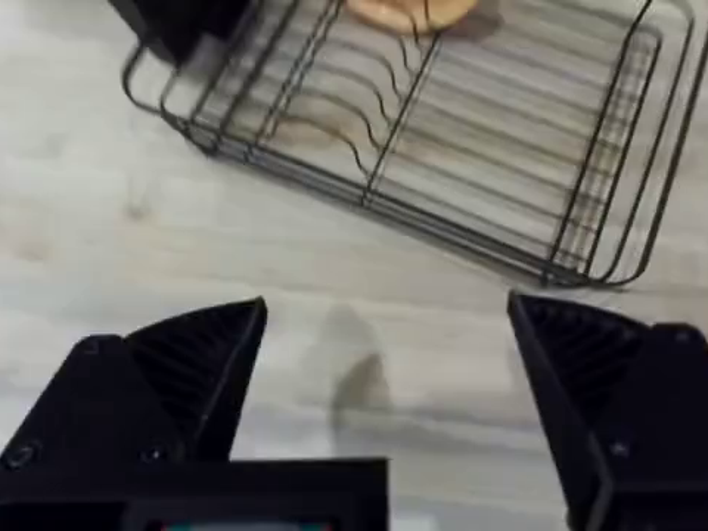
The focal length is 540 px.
depth to point (244, 273) (cm): 45.9
depth separation point (404, 419) to point (624, 53) (cm): 7.3
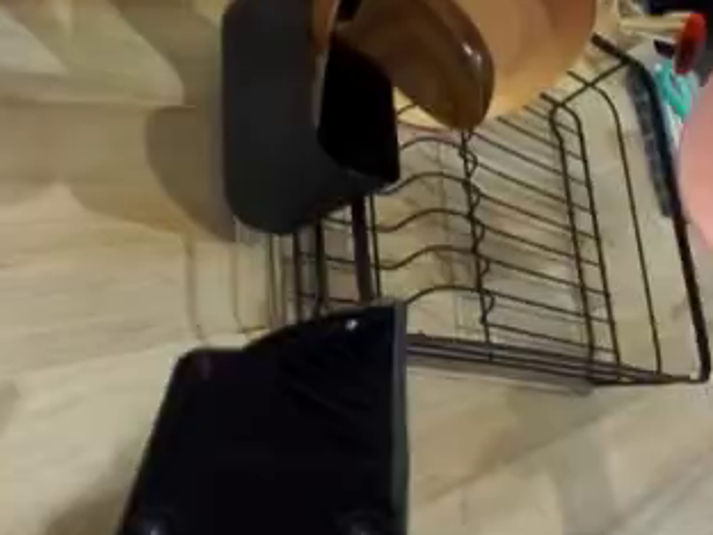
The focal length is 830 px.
depth to point (229, 129) (cm): 46.2
depth separation point (165, 216) to point (597, 430) (cm): 23.5
